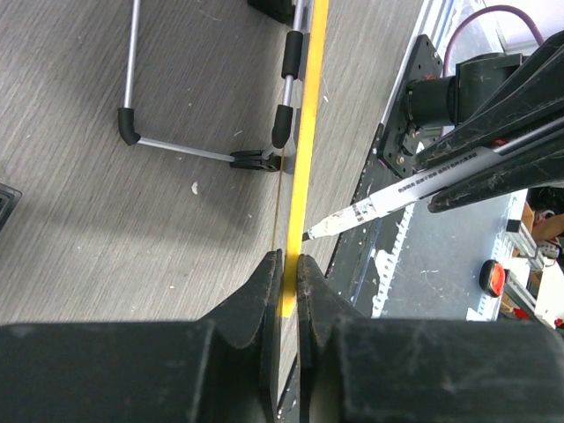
What's the z-distance of point (419, 207) from the camera?
Answer: 0.562 metres.
What's the z-distance of point (493, 184) from the camera?
Answer: 0.123 metres.
What's the z-distance of point (530, 58) from the camera?
Answer: 0.146 metres.
What's the z-distance of point (123, 165) from the camera?
Answer: 0.280 metres.
What's the z-distance of point (178, 85) from the camera?
Answer: 0.303 metres.
What's the z-distance of point (291, 279) from the camera?
Answer: 0.111 metres.
